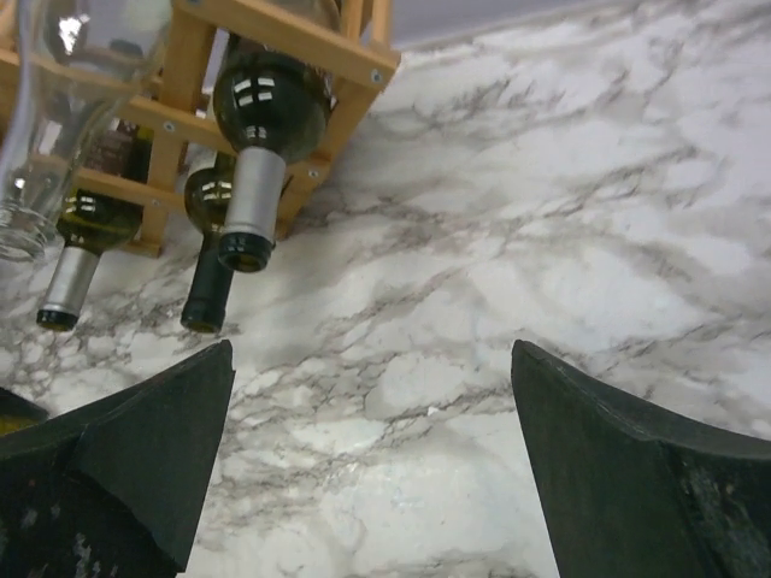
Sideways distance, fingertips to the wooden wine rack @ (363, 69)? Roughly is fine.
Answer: Left: 8mm.
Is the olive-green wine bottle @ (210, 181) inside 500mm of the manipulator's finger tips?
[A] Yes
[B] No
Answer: [A] Yes
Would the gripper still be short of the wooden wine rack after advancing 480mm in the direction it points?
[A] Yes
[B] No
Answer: [B] No
